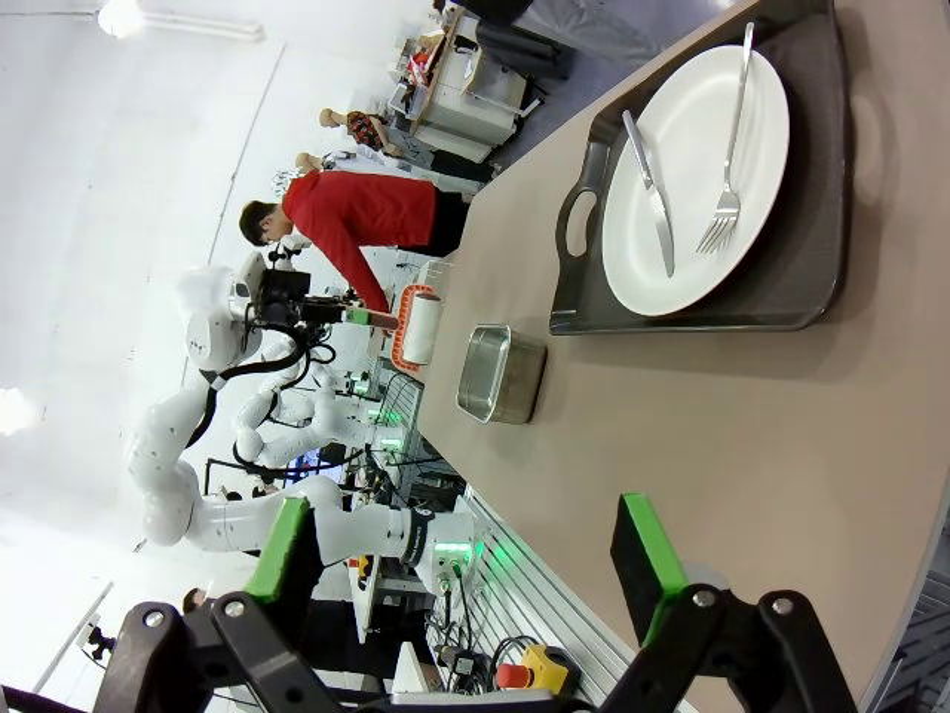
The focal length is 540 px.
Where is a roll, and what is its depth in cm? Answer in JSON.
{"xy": [426, 305], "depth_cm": 81.3}
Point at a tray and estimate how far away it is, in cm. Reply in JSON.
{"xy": [787, 282], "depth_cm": 31.8}
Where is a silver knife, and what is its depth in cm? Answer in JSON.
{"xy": [661, 216], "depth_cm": 45.4}
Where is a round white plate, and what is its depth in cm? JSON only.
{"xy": [685, 125], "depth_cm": 44.7}
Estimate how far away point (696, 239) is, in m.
0.412
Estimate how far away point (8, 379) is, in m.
3.860
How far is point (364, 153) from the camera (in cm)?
450.5
